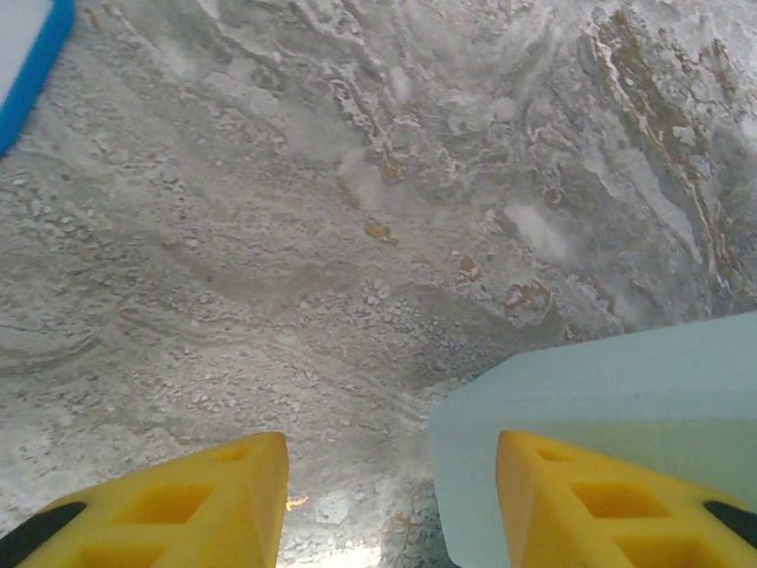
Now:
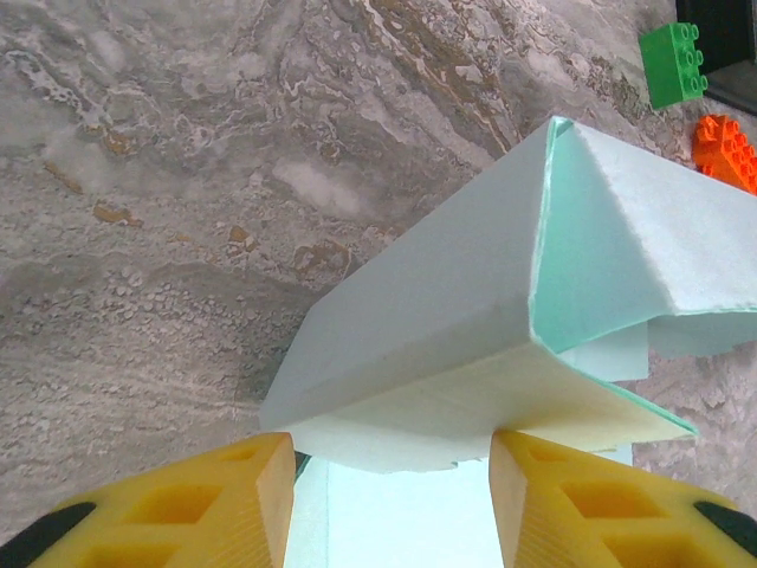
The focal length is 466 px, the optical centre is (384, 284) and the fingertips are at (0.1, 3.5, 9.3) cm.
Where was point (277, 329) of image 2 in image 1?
[480, 358]
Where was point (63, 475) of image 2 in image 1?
[300, 453]
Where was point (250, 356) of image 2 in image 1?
[455, 379]
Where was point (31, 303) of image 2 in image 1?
[306, 299]
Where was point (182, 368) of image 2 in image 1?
[402, 379]
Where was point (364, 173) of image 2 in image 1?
[577, 222]
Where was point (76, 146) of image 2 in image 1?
[362, 166]
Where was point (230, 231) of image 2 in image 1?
[461, 260]
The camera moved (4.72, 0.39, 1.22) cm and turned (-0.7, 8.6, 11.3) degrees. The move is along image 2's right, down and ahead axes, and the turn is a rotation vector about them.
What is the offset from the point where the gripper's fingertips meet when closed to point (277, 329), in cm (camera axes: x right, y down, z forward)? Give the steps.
Match in image 1: (480, 358)
Lens distortion: small
With the camera's turn undone = (480, 358) rotated by (0.7, -8.6, -11.3) degrees = (421, 338)
Disparity in x = 421 − 277 = 144 px
Pixels from centre = 421 − 384 = 37 px
Depth = (focal length × move right − pixels from centre × move ahead) / disparity = (466 × 4.72 − 37 × 1.22) / 144 = (2199.52 − 45.14) / 144 = 2154.38 / 144 = 15.0 cm
Right of the camera = (x − centre x) × depth / focal length = (277 − 384) × 15.0 / 466 = -3.4 cm
Down from the camera = (y − centre y) × depth / focal length = (329 − 284) × 15.0 / 466 = 1.4 cm
Offset = (right, down, depth) − fingertips = (-3.4, 1.4, 15.0) − (0.1, 3.5, 9.3) = (-3.5, -2.1, 5.7) cm
Would closing now pinch that exact spot? no
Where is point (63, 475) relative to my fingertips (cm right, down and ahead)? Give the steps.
Match in image 1: (300, 453)
Lens distortion: small
With the camera's turn undone = (300, 453) rotated by (0.7, -8.6, -11.3) degrees = (262, 473)
Disparity in x = 262 − 63 = 199 px
Pixels from centre = 262 − 384 = -122 px
Depth = (focal length × move right − pixels from centre × move ahead) / disparity = (466 × 4.72 − (-122) × 1.22) / 199 = (2199.52 − (-148.84)) / 199 = 2348.36 / 199 = 11.8 cm
Right of the camera ≈ -8.3 cm
Down from the camera ≈ 4.9 cm
Offset = (right, down, depth) − fingertips = (-8.3, 4.9, 11.8) − (0.1, 3.5, 9.3) = (-8.4, 1.4, 2.5) cm
Would closing now pinch that exact spot? no
